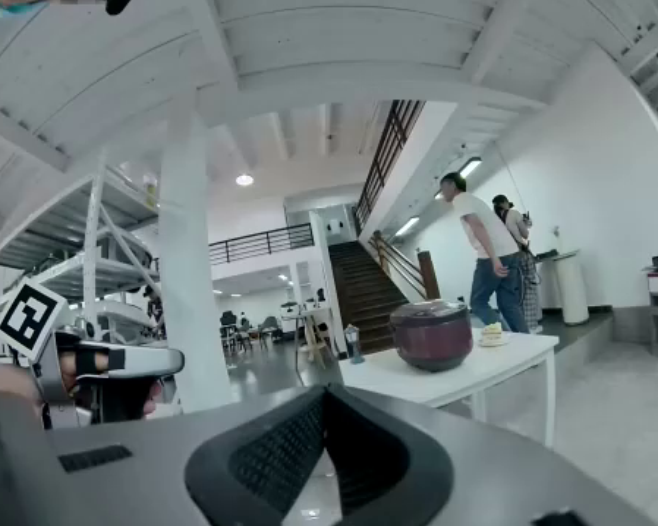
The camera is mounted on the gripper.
nearer of pixel x=378, y=233 and pixel x=125, y=265:
pixel x=125, y=265
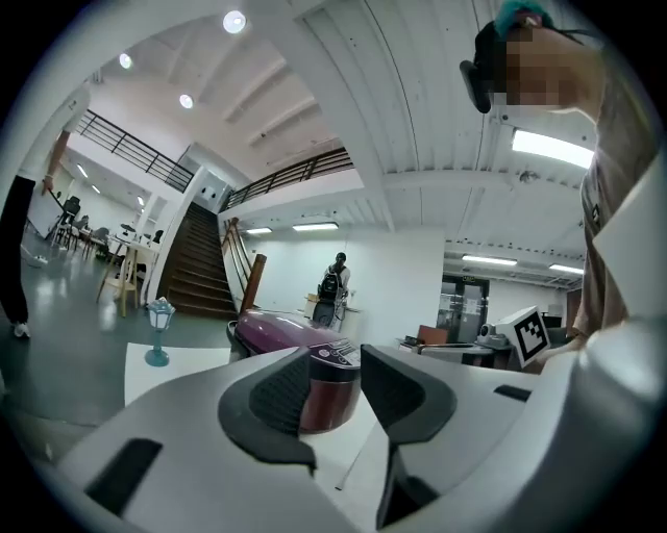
nearer of pixel x=411, y=271 and pixel x=267, y=146:
pixel x=411, y=271
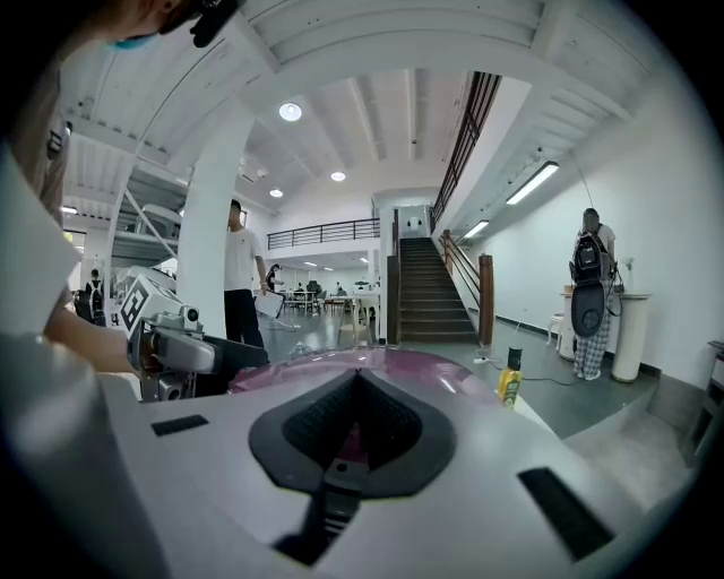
nearer of pixel x=498, y=342 and pixel x=289, y=235:
pixel x=498, y=342
